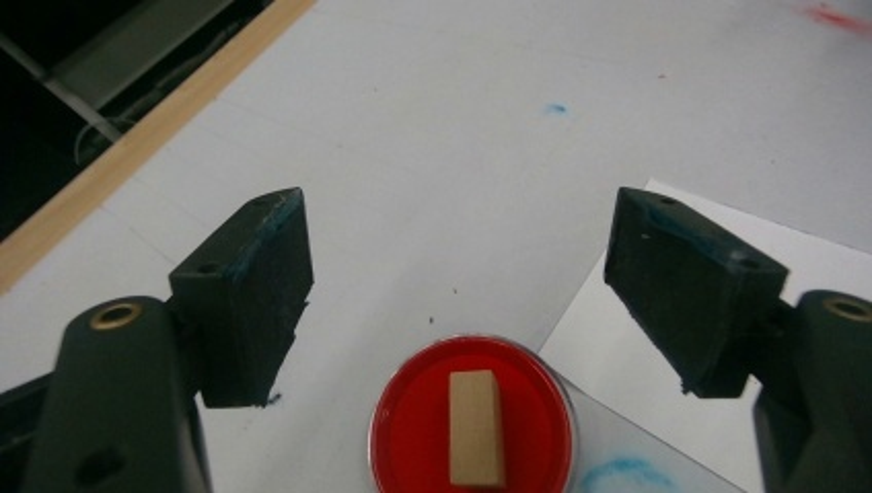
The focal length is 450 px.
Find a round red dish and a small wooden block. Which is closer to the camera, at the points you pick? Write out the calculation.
Round red dish: pixel (410, 418), depth ≈ 17.6 cm
Small wooden block: pixel (474, 395), depth ≈ 14.9 cm
Compare the depths: 14.9 < 17.6
Closer to the camera: small wooden block
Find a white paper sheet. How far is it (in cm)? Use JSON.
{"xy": [597, 350], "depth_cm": 18.2}
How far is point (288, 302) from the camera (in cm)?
9.6
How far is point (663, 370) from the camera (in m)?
0.172
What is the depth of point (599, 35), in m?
0.280
